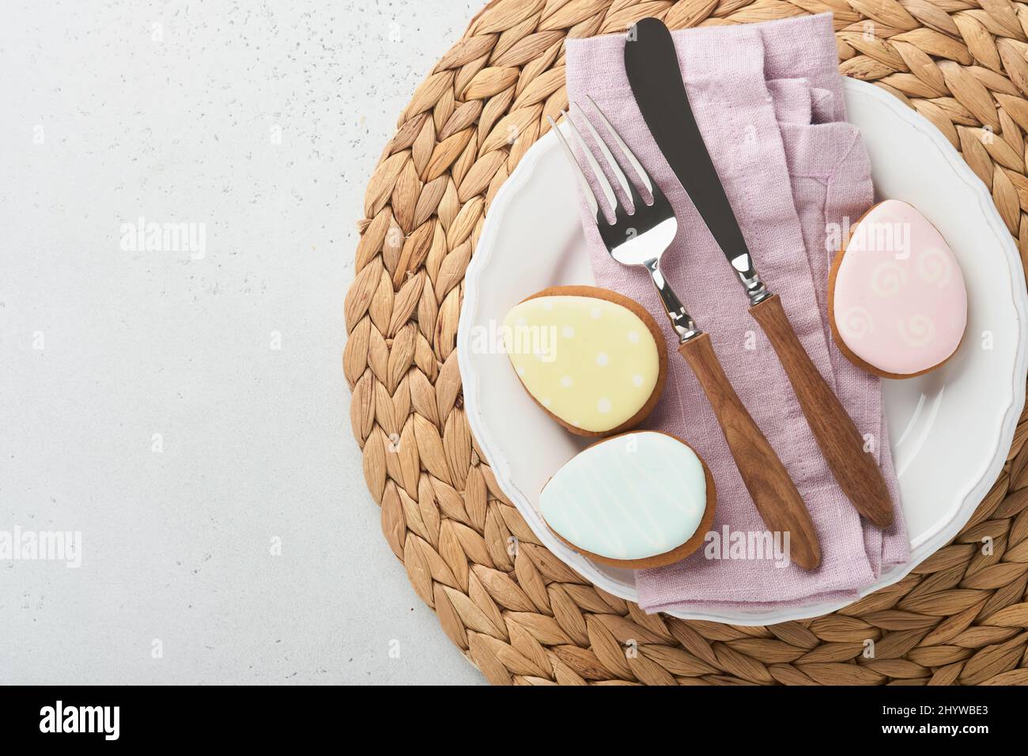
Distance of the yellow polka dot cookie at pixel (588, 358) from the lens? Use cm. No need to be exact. 44 cm
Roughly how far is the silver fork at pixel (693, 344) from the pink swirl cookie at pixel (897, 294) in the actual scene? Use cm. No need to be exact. 8 cm
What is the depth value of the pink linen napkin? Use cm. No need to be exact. 45 cm
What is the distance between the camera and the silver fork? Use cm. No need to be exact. 44 cm
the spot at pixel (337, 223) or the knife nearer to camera The knife
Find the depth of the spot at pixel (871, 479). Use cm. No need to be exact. 44 cm
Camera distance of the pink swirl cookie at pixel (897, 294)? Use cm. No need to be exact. 43 cm
